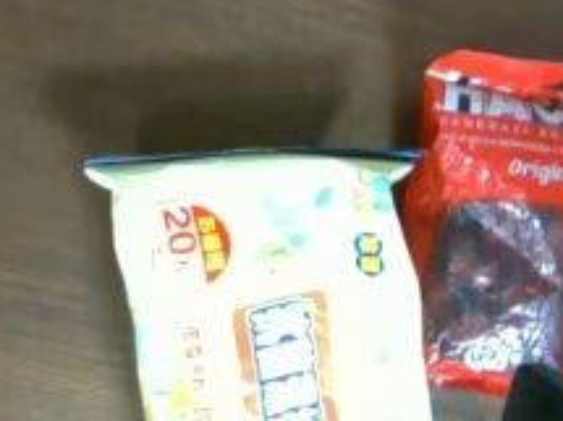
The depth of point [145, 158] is 349 mm.
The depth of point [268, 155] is 351 mm.
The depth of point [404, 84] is 407 mm.
